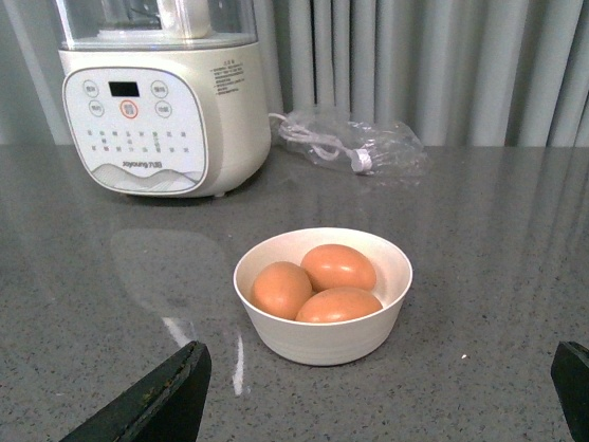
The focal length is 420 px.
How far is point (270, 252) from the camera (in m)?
0.306
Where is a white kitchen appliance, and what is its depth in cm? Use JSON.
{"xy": [165, 106], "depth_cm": 40.7}
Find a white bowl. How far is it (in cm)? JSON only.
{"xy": [301, 343], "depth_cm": 24.2}
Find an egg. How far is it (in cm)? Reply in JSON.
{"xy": [332, 264], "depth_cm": 29.7}
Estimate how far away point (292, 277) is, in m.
0.277
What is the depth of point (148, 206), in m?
0.484
